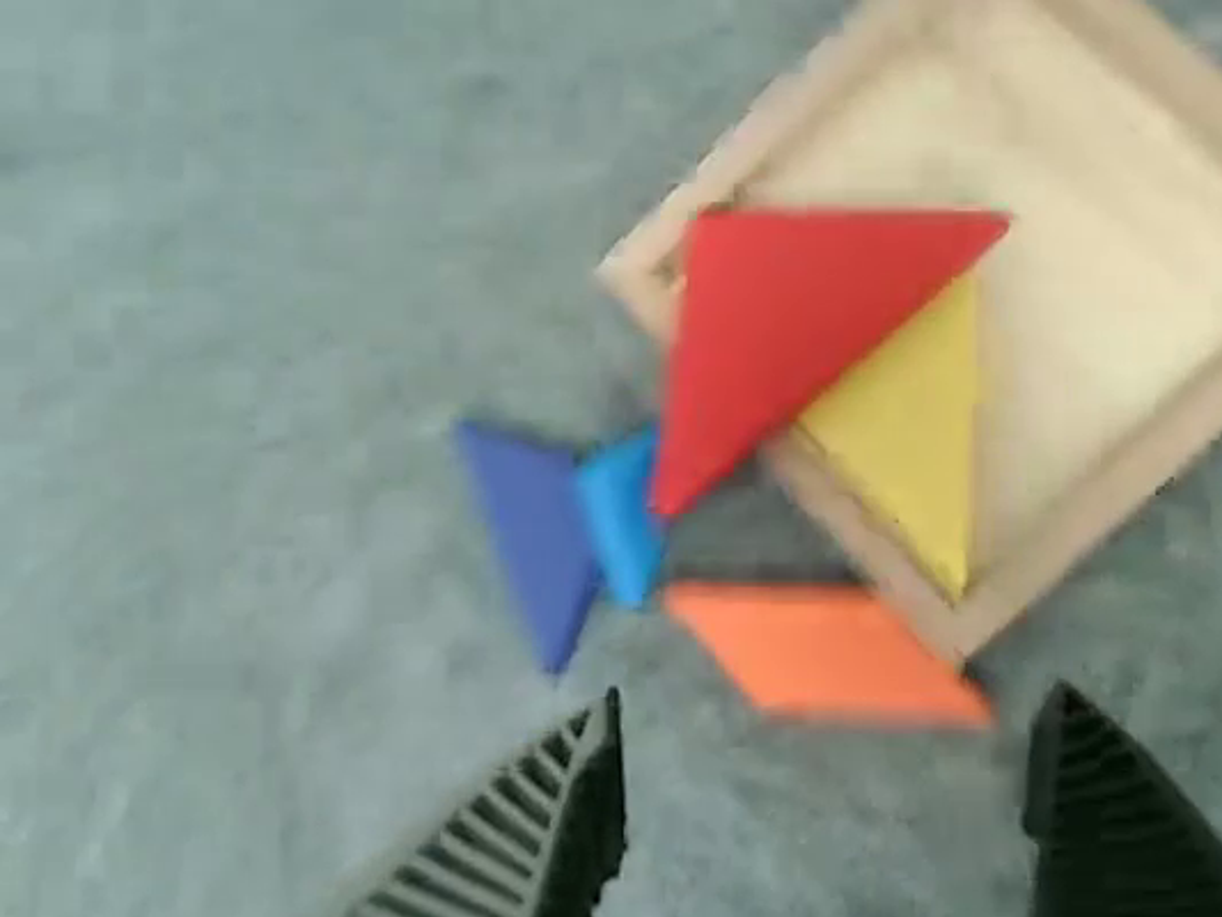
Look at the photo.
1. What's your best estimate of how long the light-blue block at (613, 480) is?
3.8 centimeters.
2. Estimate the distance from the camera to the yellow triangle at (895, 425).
22.6 centimeters.
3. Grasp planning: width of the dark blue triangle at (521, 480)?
2.1 centimeters.
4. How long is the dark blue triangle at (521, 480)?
5.0 centimeters.
